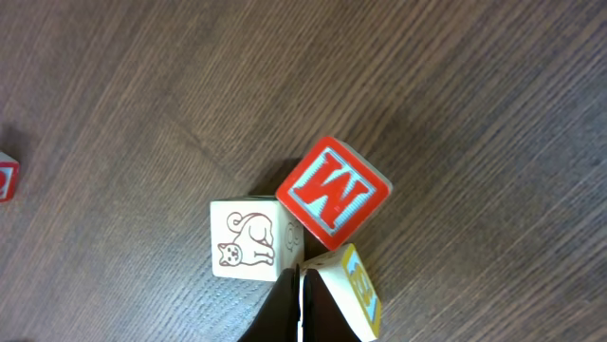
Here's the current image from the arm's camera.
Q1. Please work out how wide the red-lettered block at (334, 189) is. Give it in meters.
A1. 0.030 meters

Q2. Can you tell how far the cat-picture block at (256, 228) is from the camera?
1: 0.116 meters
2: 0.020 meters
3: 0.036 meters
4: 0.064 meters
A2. 1

